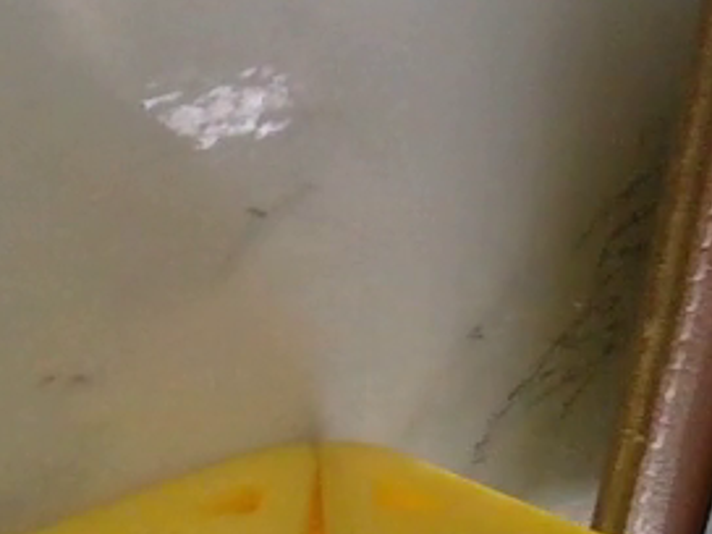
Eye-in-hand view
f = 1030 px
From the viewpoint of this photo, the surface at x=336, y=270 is 0.082 m away.
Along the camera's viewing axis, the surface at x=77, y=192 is 0.065 m out.
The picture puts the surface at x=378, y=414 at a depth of 0.094 m.
